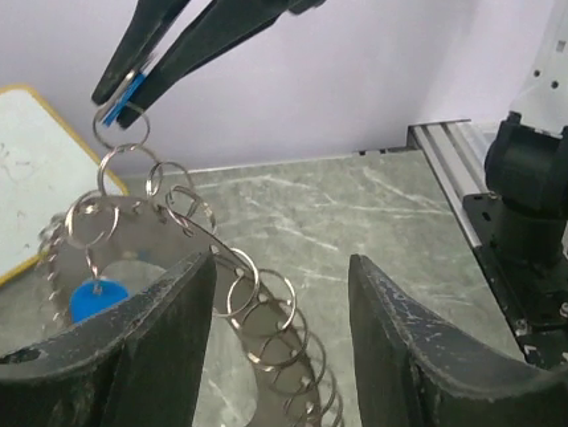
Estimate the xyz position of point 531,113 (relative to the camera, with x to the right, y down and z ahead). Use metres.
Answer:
(0.205, -0.083, 0.420)

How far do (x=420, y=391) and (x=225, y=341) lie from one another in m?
0.427

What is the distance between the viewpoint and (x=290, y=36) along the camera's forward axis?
673 millimetres

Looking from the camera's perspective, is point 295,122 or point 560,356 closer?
point 560,356

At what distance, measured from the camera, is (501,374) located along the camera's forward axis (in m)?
0.066

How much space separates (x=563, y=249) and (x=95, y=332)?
51.4cm

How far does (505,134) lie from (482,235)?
14.3cm

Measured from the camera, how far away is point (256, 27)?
0.160m

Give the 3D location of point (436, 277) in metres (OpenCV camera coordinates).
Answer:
(0.151, 0.064, 0.510)

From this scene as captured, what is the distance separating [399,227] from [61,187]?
15.34 inches

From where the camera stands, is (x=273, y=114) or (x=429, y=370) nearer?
(x=429, y=370)

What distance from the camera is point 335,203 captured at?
2.053ft

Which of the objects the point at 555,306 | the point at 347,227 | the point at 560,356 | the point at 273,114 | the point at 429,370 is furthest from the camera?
the point at 273,114

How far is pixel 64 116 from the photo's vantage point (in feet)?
2.390

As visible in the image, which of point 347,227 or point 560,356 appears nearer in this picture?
point 560,356

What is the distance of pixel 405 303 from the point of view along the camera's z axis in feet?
0.340

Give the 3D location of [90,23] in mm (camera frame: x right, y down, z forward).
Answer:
(-245, -241, 658)

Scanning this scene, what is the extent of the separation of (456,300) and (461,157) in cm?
26.2

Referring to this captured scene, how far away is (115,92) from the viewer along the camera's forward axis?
17.8 cm

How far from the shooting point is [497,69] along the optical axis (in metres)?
0.708

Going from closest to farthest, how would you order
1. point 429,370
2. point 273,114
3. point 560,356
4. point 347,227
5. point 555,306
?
point 429,370, point 560,356, point 555,306, point 347,227, point 273,114

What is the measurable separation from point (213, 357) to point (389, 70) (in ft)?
1.490

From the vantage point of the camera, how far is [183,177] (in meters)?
0.712
